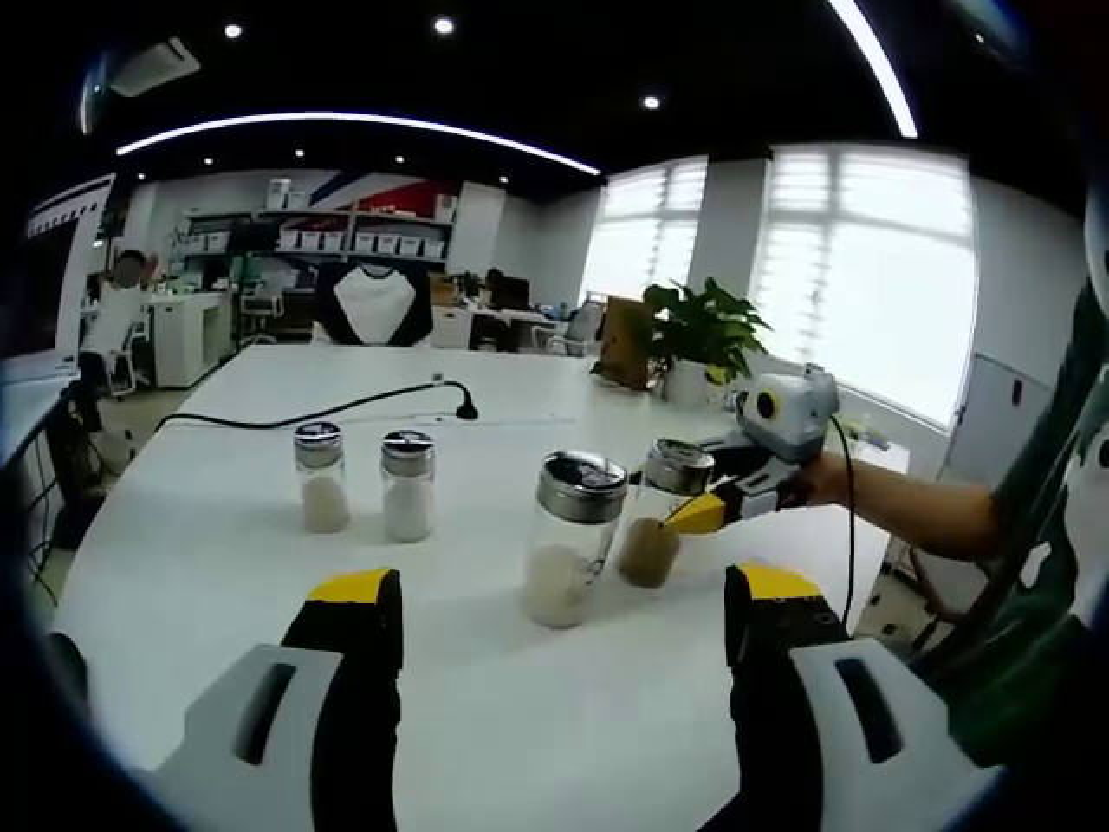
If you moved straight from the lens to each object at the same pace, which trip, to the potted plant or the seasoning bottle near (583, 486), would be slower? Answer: the potted plant
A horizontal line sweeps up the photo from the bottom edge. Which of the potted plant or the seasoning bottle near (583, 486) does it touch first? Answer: the seasoning bottle
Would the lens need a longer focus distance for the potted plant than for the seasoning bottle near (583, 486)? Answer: yes
